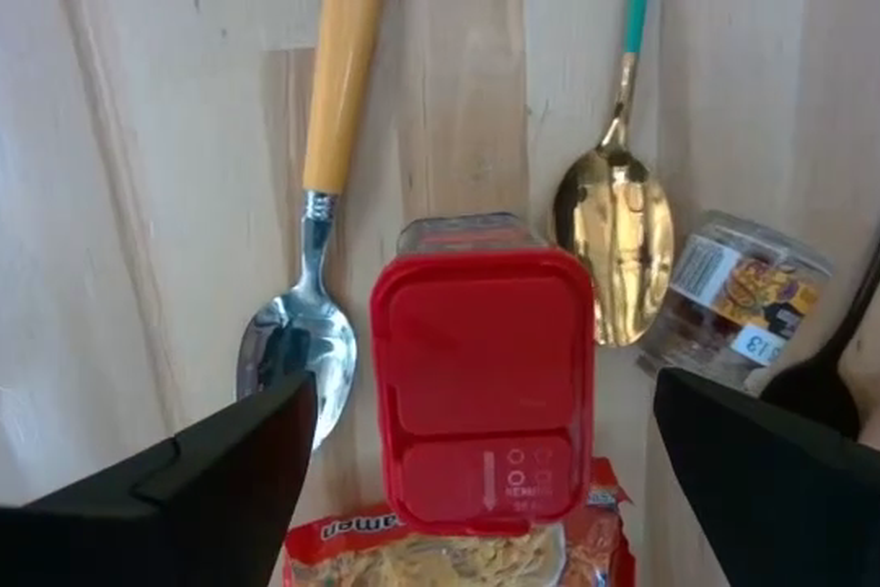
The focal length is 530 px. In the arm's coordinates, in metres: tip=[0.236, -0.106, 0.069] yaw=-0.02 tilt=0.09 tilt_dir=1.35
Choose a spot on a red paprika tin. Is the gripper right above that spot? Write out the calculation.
Red paprika tin: pixel (484, 299)
Where the gripper would land: (487, 386)
Gap right in the image ≈ -0.001 m
Gap up in the image ≈ 0.019 m
Image right, in the arm's axes = (cos(yaw), sin(yaw)) = (cos(-0.02), sin(-0.02)) = (1.000, -0.020)
Image up, in the arm's axes = (-sin(yaw), cos(yaw)) = (0.020, 1.000)
Move = gap right × image right + gap up × image up = -0.001 × (1.000, -0.020) + 0.019 × (0.020, 1.000) = (-0.001, 0.019) m
Goal = tip + move = (0.236, -0.106) + (-0.001, 0.019) = (0.235, -0.087) m
Length of the move = √((-0.001)² + 0.019²) = 0.019 m
Lined up (within 0.02 m)? 0.019 < 0.02, so yes
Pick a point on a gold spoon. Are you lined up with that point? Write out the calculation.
Gold spoon: pixel (610, 211)
Where the gripper would land: (487, 386)
Gap right in the image ≈ 0.043 m
Gap up in the image ≈ 0.031 m
Image right, in the arm's axes = (cos(yaw), sin(yaw)) = (cos(-0.02), sin(-0.02)) = (1.000, -0.020)
Image up, in the arm's axes = (-sin(yaw), cos(yaw)) = (0.020, 1.000)
Move = gap right × image right + gap up × image up = 0.043 × (1.000, -0.020) + 0.031 × (0.020, 1.000) = (0.044, 0.030) m
Goal = tip + move = (0.236, -0.106) + (0.044, 0.030) = (0.280, -0.076) m
Length of the move = √(0.044² + 0.030²) = 0.053 m
Lined up (within 0.02 m)? 0.053 ≥ 0.02, so no
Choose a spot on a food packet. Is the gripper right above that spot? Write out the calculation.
Food packet: pixel (354, 551)
Where the gripper would land: (487, 386)
Gap right in the image ≈ -0.040 m
Gap up in the image ≈ -0.091 m
Image right, in the arm's axes = (cos(yaw), sin(yaw)) = (cos(-0.02), sin(-0.02)) = (1.000, -0.020)
Image up, in the arm's axes = (-sin(yaw), cos(yaw)) = (0.020, 1.000)
Move = gap right × image right + gap up × image up = -0.040 × (1.000, -0.020) + (-0.091) × (0.020, 1.000) = (-0.042, -0.090) m
Goal = tip + move = (0.236, -0.106) + (-0.042, -0.090) = (0.194, -0.196) m
Length of the move = √((-0.042)² + (-0.090)²) = 0.099 m
Lined up (within 0.02 m)? 0.099 ≥ 0.02, so no
